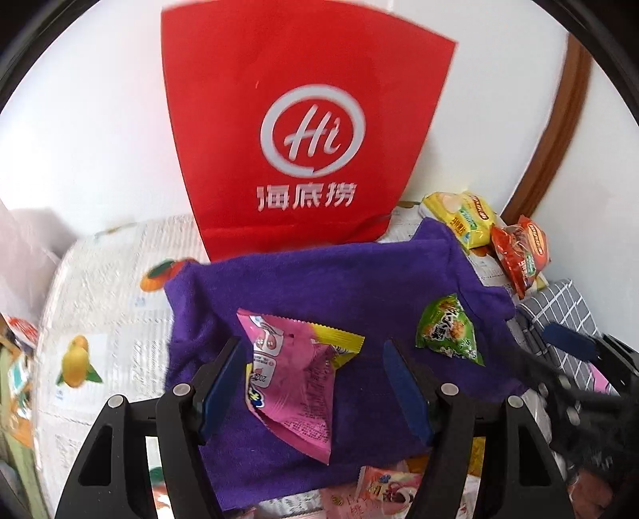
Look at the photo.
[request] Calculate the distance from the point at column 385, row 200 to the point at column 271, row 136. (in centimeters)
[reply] around 14.4 cm
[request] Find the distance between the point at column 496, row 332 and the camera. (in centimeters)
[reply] around 22.9 cm
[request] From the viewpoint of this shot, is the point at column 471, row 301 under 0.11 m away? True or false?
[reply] false
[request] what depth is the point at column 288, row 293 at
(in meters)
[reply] around 0.250 m
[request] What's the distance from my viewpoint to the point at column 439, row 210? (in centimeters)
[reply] around 33.9 cm
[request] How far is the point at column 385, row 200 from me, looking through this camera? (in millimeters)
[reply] around 252 mm
